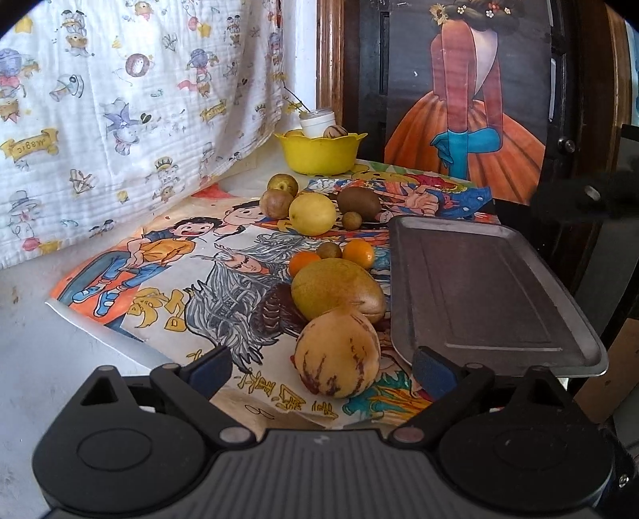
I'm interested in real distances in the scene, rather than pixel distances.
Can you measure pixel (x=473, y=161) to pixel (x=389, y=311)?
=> 88.7 centimetres
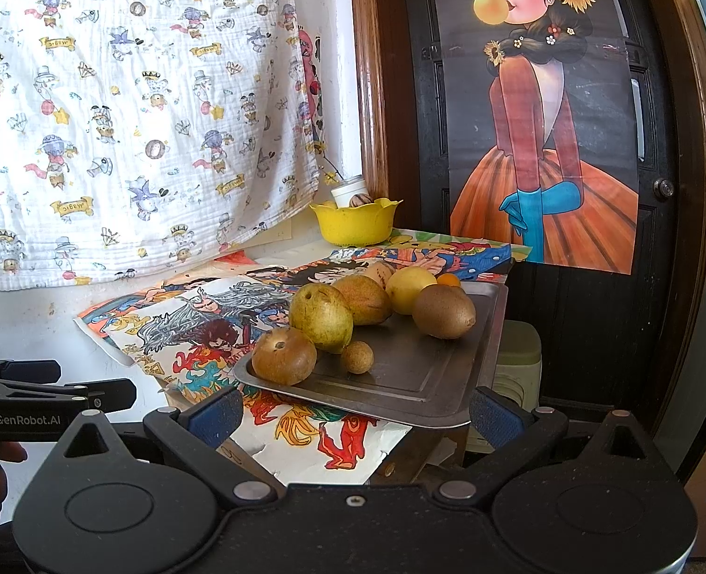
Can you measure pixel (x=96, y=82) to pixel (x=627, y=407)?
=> 160.4 centimetres
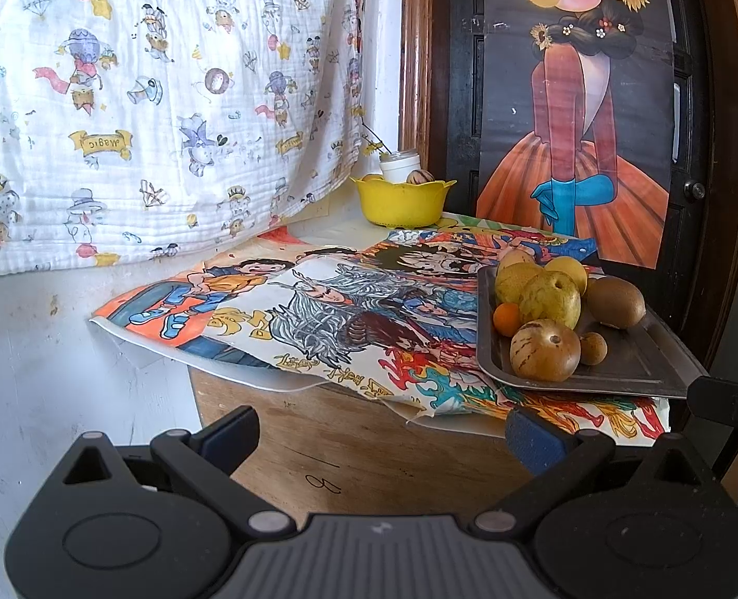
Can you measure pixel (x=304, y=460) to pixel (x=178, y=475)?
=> 40.5 centimetres
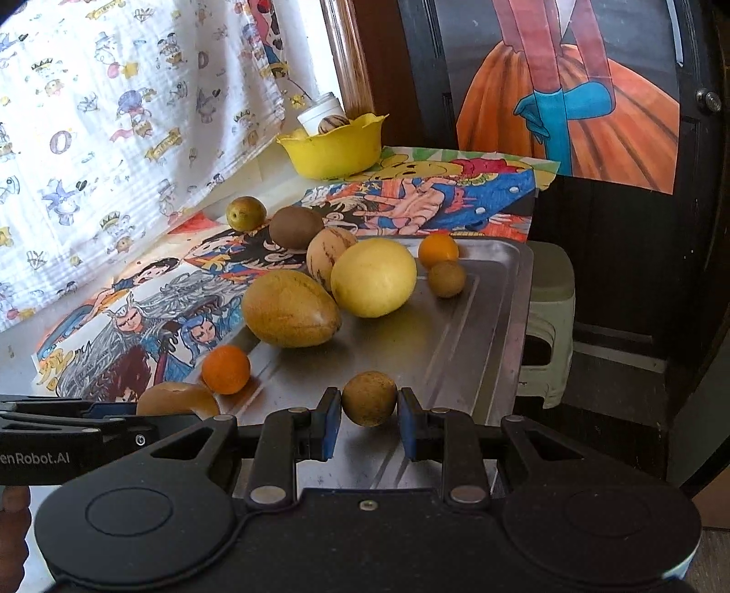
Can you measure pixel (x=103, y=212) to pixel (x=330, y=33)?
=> 57.7 centimetres
